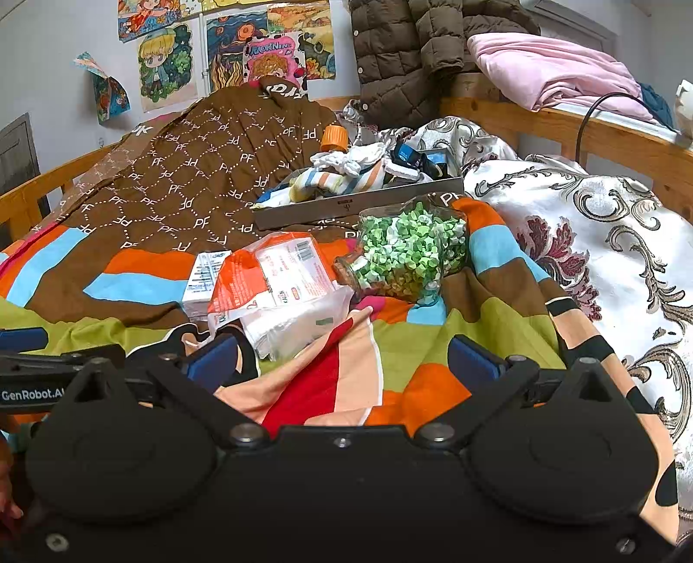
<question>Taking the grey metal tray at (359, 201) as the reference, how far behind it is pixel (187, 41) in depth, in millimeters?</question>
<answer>404 mm.</answer>
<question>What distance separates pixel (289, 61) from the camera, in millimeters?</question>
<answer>1229 mm.</answer>
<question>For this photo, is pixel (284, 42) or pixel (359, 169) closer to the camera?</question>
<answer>Pixel (359, 169).</answer>
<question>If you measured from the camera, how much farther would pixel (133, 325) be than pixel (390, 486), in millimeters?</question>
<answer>388 mm.</answer>
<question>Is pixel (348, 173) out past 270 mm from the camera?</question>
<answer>Yes.</answer>
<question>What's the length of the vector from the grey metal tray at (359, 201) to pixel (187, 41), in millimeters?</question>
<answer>1287 mm.</answer>
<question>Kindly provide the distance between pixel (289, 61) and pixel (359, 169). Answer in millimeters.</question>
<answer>993 mm.</answer>
